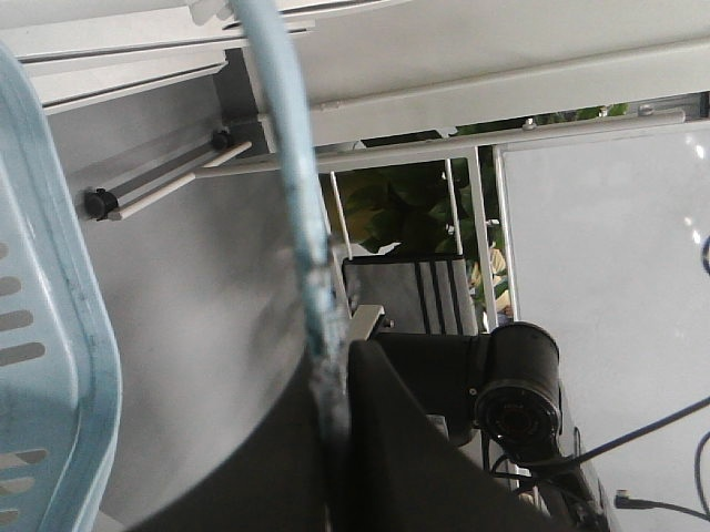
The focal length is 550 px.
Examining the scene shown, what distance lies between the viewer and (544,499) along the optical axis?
1.513ft

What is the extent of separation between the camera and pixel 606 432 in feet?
3.95

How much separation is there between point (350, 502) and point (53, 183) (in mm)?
200

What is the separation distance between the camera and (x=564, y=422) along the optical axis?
0.47 meters

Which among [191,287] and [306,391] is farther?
[191,287]

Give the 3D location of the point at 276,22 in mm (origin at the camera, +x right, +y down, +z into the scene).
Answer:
(-9, -31, 79)

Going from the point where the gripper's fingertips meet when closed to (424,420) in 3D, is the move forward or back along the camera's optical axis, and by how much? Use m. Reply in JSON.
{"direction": "back", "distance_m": 0.034}

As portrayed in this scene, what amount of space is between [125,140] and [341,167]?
0.48m

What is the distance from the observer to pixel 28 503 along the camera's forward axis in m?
0.25

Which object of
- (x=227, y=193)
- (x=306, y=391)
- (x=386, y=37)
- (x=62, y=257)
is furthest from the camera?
(x=227, y=193)

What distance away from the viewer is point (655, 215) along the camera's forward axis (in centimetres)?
101.2

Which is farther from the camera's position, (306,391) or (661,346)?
(661,346)

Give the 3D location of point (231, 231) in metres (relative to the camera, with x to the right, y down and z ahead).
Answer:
(-0.313, -0.026, 1.564)

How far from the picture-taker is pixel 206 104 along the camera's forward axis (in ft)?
4.84

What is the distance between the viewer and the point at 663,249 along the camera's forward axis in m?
1.03

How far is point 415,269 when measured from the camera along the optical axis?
1204 millimetres

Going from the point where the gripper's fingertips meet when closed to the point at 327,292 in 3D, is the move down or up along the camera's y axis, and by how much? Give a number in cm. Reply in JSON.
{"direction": "up", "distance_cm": 2.1}

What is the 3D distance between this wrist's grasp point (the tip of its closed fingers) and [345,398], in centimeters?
2.1

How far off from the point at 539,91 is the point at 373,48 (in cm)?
39.8

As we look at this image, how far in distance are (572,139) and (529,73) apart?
0.30 m

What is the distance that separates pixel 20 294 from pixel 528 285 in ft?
3.38

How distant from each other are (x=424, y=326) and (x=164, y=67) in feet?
2.55

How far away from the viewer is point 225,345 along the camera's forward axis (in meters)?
1.53

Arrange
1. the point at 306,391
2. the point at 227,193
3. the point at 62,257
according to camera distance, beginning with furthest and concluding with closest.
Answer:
1. the point at 227,193
2. the point at 62,257
3. the point at 306,391

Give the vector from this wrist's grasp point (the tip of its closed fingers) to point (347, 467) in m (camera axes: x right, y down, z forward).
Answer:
(0.001, 0.008, -0.028)

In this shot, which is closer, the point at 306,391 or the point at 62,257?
the point at 306,391

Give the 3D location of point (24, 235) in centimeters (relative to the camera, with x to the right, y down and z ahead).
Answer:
(-14.1, -0.2, 24.7)
